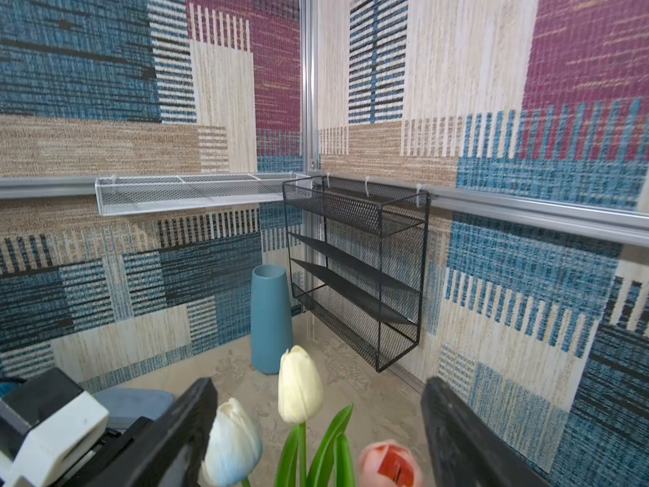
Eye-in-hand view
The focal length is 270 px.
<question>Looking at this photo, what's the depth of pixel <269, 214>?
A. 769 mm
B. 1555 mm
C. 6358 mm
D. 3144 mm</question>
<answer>A</answer>
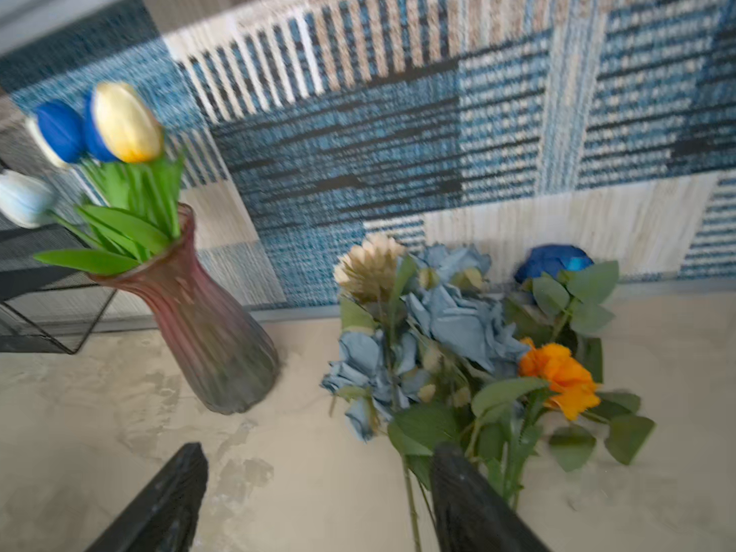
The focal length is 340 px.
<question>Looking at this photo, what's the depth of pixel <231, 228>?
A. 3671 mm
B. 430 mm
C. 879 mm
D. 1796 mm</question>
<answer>B</answer>
